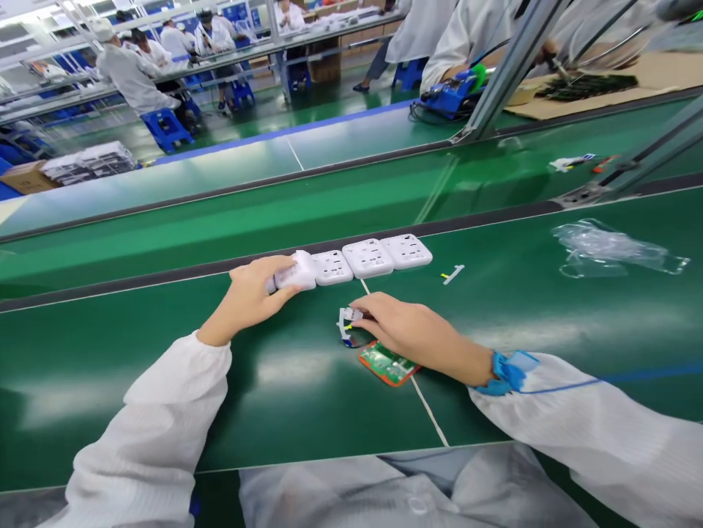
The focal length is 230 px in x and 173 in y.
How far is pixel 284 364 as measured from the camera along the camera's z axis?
1.183 ft

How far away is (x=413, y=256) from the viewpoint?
1.376 feet

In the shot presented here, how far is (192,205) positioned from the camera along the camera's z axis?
51.5 centimetres

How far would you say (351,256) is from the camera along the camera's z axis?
405 mm

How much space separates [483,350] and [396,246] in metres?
0.215

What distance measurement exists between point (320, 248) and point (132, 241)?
1.776 feet

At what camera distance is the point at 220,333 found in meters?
0.232

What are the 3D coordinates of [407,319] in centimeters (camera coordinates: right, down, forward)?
(5.7, 8.1, 28.1)

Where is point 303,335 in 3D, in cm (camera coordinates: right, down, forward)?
(-8.0, 16.0, 38.1)

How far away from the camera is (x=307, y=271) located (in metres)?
0.318

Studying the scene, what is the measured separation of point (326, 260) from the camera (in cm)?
40.8

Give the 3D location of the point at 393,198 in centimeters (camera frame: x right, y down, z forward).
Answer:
(12.5, -27.8, 82.1)

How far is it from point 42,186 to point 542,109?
3.654 meters

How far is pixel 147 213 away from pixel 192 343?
20.64 inches

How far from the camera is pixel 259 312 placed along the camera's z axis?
10.13 inches

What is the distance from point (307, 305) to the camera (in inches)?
15.30
